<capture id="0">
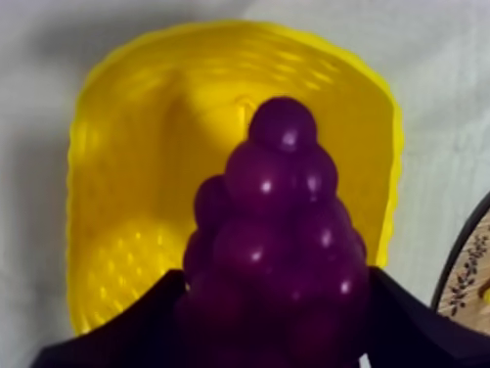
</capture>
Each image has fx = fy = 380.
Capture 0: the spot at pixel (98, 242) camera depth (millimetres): 231
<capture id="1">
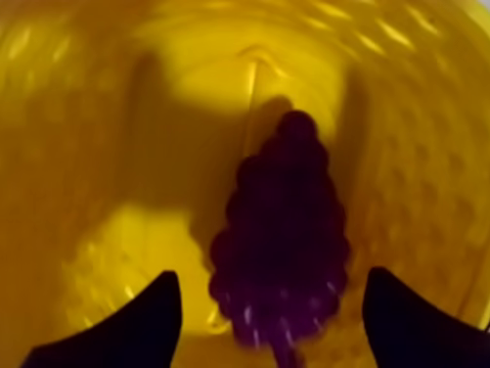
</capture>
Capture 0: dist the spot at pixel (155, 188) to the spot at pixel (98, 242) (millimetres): 83
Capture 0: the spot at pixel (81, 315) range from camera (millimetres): 209
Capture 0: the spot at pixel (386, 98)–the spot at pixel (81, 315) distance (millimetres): 221
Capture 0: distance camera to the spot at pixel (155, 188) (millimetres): 304
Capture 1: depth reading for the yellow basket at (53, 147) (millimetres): 148
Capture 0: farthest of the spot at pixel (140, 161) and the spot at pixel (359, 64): spot at pixel (140, 161)
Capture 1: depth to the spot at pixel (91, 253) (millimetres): 196
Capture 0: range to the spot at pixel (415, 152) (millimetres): 306
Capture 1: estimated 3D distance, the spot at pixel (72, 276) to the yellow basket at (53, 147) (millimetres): 75
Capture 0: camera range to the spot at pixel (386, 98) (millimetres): 194
